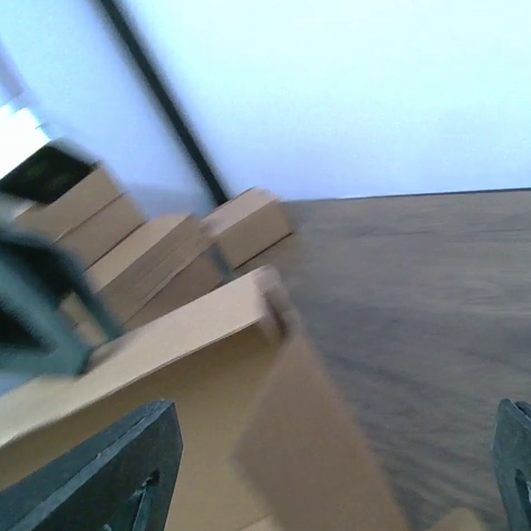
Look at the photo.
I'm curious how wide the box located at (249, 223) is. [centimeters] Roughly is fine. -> 11 centimeters.
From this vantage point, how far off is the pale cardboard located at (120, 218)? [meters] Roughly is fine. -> 0.63 meters.
